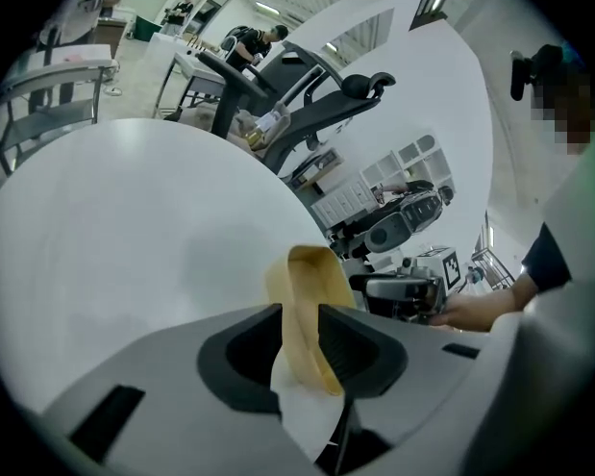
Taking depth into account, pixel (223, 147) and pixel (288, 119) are 0.533 m apart.
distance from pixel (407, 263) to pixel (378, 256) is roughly 2.613 m
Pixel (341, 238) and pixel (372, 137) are 1.435 m apart.
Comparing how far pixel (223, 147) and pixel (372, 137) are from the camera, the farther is pixel (372, 137).
